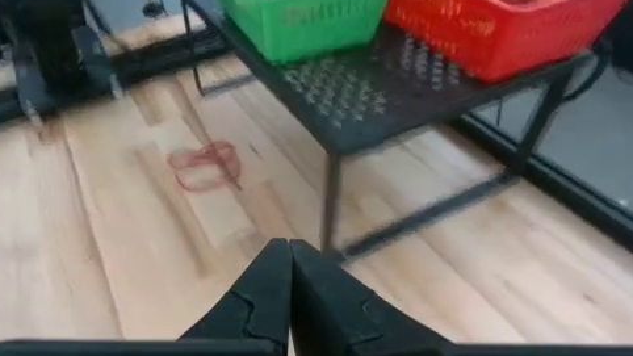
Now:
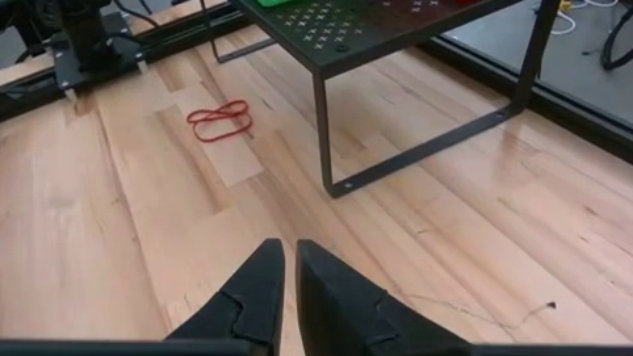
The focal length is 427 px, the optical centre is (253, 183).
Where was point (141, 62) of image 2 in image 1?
[115, 85]
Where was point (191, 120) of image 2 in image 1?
[172, 162]
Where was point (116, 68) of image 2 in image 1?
[87, 92]
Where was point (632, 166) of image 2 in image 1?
[627, 251]
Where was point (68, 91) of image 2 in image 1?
[33, 117]
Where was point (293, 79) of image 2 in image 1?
[283, 124]
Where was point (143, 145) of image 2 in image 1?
[119, 188]
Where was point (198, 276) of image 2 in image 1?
out of view
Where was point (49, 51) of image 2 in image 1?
[9, 62]
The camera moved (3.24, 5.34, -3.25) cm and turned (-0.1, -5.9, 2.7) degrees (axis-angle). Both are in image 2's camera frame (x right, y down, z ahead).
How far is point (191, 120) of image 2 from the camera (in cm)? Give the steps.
In image 1: (172, 162)
Lens distortion: small
Corrected for the turn = (172, 162) rotated by (0.1, 5.9, -2.7) degrees = (216, 164)
Shift in y = 164 - 120 = 44 px
Pixels from centre = 164 - 183 = -19 px
Depth = (focal length · move down - pixels from centre · move ahead) / shift = (427 · 5.34 - (-19) · (-3.25)) / 44 = (2280.18 - 61.75) / 44 = 2218.43 / 44 = 50.4 cm
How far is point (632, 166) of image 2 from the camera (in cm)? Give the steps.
In image 1: (627, 251)
Lens distortion: small
Corrected for the turn = (627, 251) rotated by (0.1, 5.9, -2.7) degrees = (716, 237)
Shift in x = 716 - 632 = 84 px
Pixels from centre = 716 - 253 = 463 px
Depth = (focal length · move right - pixels from centre · move ahead) / shift = (427 · 3.24 - 463 · (-3.25)) / 84 = (1383.48 - (-1504.75)) / 84 = 2888.23 / 84 = 34.4 cm
